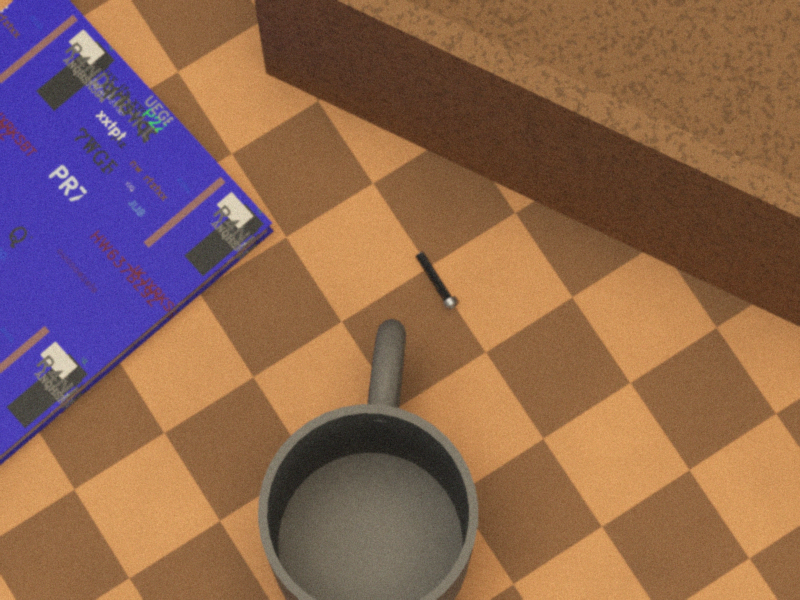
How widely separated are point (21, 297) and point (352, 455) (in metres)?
0.13

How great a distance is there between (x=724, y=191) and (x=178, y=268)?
210 millimetres

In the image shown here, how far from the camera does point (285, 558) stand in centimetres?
87.5

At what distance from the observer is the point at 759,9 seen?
923 millimetres

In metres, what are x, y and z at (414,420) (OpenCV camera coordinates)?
(0.005, 0.040, 0.805)

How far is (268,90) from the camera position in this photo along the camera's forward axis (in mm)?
918

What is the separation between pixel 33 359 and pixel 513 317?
175mm

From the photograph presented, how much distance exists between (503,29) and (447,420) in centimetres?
15.0

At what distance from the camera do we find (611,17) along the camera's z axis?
92.2cm

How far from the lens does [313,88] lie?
0.91m

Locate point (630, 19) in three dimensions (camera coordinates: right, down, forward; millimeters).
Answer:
(87, -106, 922)

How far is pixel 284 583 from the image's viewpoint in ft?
2.60

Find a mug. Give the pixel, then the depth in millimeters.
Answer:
(369,499), 880 millimeters

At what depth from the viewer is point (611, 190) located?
85.2 centimetres

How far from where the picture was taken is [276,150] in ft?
3.00
